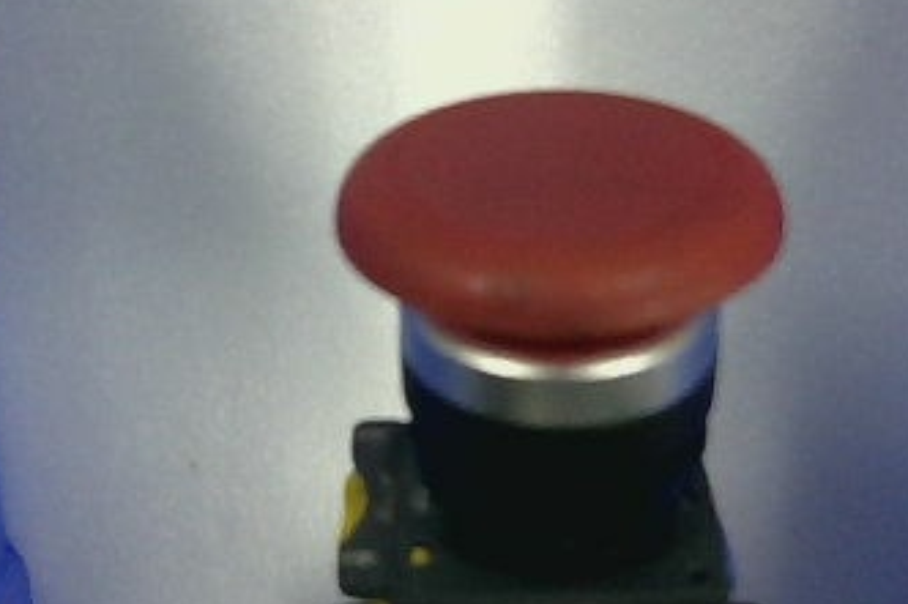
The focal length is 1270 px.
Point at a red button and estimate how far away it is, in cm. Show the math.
Position in the image: (542, 220)
Endpoints: (337, 221), (783, 221)
Size in pixels = 783 - 337 = 446 px
Actual size: about 4.5 cm
Depth = focal length * actual size / size in pixels = 1270 * 4.5 / 446 = 12.8 cm
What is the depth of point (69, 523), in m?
0.221
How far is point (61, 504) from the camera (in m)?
0.219
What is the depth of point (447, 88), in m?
0.195
